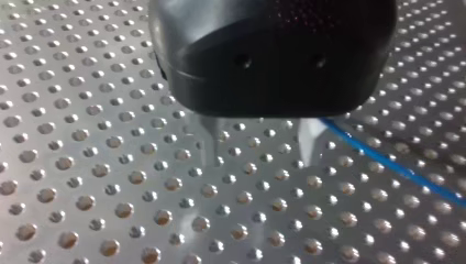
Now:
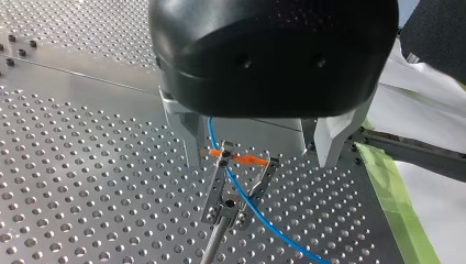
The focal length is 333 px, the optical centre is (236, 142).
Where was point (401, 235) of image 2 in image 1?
out of view
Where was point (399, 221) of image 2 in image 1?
out of view
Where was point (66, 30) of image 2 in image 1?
out of view
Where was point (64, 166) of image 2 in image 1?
out of view
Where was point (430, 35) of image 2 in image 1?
out of view
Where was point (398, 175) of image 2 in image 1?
out of view
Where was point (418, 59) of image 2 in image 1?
out of view
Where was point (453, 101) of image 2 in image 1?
out of view
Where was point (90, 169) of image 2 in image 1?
out of view
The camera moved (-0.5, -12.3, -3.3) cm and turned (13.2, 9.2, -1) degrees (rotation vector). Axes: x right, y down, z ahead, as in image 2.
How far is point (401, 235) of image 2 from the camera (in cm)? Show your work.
Same point in image 1: out of view, so can't triangulate
Depth by eye ≈ 39.9 cm
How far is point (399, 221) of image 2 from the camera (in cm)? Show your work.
Same point in image 1: out of view, so can't triangulate
Depth by eye ≈ 41.7 cm
